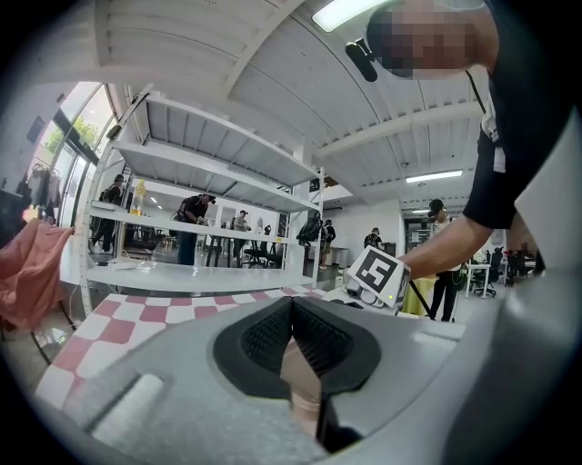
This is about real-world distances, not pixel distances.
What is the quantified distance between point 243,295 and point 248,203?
1421 millimetres

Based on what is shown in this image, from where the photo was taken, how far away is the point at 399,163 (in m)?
2.44

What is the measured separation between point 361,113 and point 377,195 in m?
3.23

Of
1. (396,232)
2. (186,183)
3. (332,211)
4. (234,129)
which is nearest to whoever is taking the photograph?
(234,129)

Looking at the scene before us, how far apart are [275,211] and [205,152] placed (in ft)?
3.95

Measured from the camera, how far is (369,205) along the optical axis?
4.54 m

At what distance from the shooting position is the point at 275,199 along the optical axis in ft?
4.86

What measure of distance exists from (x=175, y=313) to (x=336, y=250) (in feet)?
17.59

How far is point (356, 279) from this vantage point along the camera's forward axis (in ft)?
0.67

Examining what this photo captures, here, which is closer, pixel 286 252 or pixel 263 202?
pixel 263 202

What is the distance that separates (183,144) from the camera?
3.700ft

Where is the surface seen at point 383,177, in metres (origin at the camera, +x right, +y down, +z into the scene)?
(2.505, -1.437, 3.146)

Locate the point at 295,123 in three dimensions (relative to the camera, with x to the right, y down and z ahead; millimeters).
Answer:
(82, -1870, 2036)

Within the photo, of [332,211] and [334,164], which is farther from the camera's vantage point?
[332,211]

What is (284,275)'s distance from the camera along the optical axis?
162.7 centimetres

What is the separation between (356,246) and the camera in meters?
4.72

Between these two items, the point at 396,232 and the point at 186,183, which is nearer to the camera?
the point at 186,183

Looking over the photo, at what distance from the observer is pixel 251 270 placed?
1.62m

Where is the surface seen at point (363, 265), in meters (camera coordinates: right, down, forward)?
(0.120, 0.058, 0.206)

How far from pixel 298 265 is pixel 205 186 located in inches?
65.29

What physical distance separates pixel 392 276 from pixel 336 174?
10.751ft

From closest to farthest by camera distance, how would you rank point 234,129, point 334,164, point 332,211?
point 234,129
point 334,164
point 332,211

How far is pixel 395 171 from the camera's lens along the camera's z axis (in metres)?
2.74
